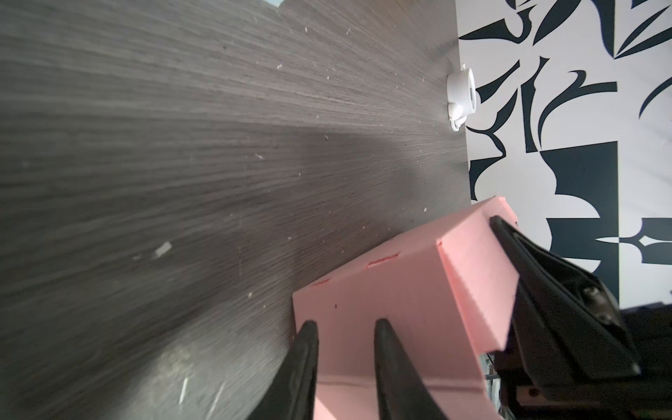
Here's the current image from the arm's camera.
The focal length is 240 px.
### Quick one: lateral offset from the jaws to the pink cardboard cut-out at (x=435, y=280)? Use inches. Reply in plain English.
1.3 inches to the right to line up with the pink cardboard cut-out.

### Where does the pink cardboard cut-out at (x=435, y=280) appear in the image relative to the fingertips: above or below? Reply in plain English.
In the image, the pink cardboard cut-out at (x=435, y=280) is above the fingertips.

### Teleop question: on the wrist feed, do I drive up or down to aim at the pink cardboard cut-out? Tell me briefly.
It's up.

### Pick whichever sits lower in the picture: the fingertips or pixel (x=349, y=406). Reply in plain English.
Pixel (x=349, y=406) is lower in the picture.

